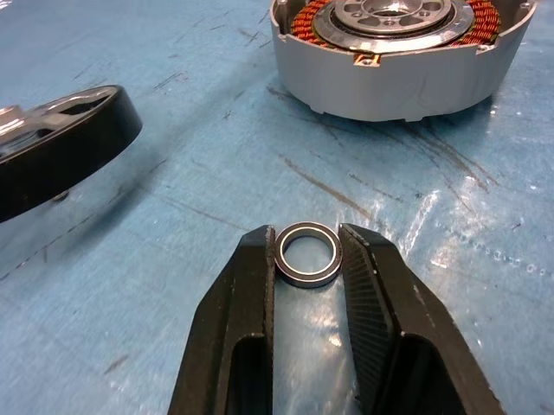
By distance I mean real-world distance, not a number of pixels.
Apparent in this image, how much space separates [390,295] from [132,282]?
0.256ft

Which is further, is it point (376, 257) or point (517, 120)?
point (517, 120)

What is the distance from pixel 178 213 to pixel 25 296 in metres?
0.055

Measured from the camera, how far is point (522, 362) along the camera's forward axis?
0.078 metres

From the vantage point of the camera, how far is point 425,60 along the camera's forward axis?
10.3cm

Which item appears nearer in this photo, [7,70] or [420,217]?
[420,217]

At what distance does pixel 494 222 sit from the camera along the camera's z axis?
0.334 ft

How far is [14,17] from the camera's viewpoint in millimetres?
280

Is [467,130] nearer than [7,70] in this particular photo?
Yes

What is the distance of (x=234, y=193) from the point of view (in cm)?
12.4

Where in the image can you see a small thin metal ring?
[308, 279]

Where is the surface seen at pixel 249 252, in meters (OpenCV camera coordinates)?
(-0.007, 0.011, 0.086)

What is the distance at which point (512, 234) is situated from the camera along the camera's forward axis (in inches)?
3.88

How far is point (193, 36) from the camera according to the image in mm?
210

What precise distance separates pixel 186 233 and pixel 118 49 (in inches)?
6.46

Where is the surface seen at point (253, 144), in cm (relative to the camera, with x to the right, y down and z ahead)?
(-1.0, -2.6, 13.9)

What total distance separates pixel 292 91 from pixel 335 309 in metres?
0.089

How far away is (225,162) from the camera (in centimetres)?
13.5
